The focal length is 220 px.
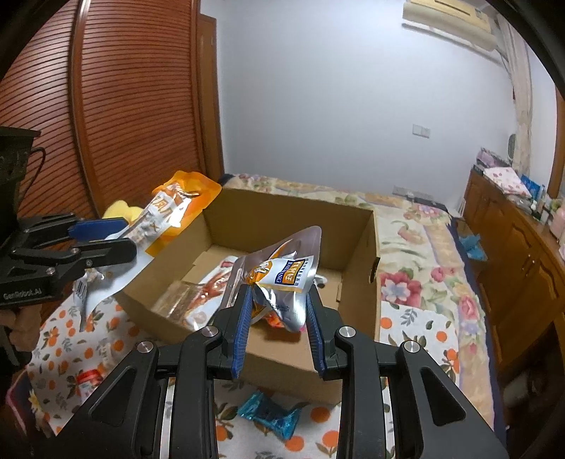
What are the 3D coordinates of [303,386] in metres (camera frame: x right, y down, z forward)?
(0.023, 0.127, 0.149)

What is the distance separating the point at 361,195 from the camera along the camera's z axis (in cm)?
123.3

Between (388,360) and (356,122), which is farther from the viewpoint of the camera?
(356,122)

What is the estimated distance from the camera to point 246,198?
351 mm

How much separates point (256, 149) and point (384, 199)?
1.41 metres

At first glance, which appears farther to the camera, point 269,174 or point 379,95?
point 269,174

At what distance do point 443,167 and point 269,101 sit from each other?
172.2 centimetres

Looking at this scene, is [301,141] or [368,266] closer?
[368,266]

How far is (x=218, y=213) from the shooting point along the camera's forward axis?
385mm

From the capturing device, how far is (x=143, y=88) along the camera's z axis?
2.210 ft

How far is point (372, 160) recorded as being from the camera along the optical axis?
5.712 feet

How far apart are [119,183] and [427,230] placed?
1.48 metres

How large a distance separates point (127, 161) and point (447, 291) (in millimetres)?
1392

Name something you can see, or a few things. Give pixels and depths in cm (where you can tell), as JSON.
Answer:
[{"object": "crumpled silver snack packet", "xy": [283, 282], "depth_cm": 11.5}, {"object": "open cardboard box", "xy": [353, 244], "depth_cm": 32.6}, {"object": "blue-wrapped candy", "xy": [272, 413], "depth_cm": 17.1}, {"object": "orange-print cloth", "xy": [64, 339]}]

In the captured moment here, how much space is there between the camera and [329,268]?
366mm

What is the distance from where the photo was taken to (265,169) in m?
2.18

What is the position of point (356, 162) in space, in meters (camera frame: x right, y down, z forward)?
(0.725, -0.650, 1.805)

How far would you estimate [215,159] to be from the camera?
2047mm
